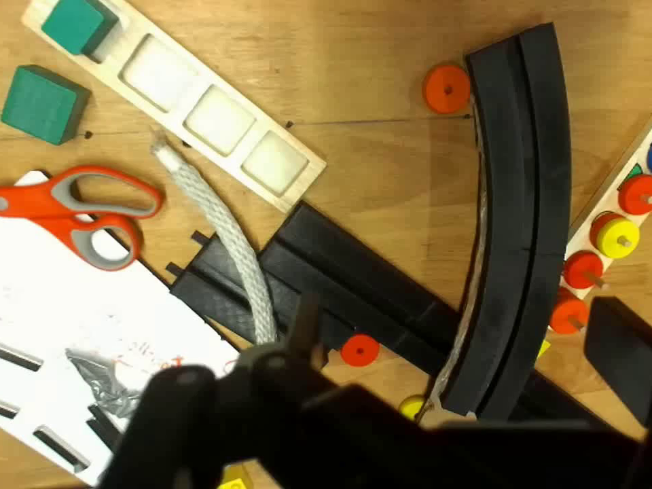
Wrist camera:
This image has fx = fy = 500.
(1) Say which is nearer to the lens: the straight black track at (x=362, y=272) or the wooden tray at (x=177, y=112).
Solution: the wooden tray
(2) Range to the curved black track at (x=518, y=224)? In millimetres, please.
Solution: roughly 392 mm
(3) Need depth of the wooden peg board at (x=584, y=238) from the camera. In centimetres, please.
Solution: roughly 44 cm
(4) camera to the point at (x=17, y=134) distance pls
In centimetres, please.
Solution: roughly 38 cm
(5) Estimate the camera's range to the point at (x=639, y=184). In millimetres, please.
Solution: roughly 416 mm
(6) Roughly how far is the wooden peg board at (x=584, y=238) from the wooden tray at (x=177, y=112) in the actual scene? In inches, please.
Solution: roughly 14 in
